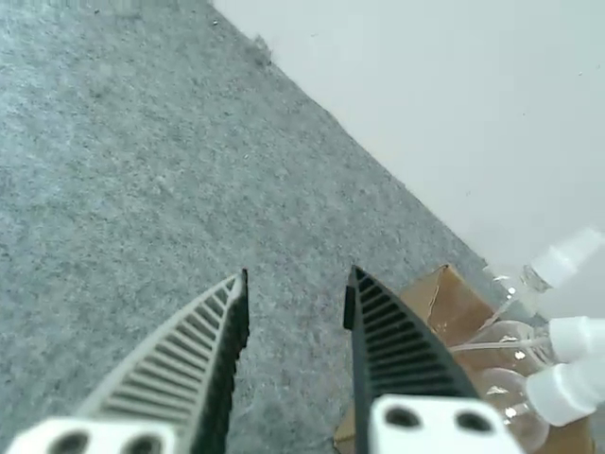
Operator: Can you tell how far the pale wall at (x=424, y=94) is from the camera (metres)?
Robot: It's 0.455 m away.
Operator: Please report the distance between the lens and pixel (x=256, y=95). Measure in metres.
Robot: That's 0.361 m.
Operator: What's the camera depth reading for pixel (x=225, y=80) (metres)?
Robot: The camera is 0.350 m from pixel (x=225, y=80).
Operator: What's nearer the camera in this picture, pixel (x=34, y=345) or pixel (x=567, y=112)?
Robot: Pretty sure it's pixel (x=34, y=345).
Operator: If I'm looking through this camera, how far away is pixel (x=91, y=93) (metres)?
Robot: 0.272 m from the camera.
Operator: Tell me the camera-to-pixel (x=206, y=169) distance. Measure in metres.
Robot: 0.287 m, roughly.
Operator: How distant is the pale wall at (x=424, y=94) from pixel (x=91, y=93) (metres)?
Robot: roughly 0.327 m
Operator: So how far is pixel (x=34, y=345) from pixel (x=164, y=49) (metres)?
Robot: It's about 0.241 m.
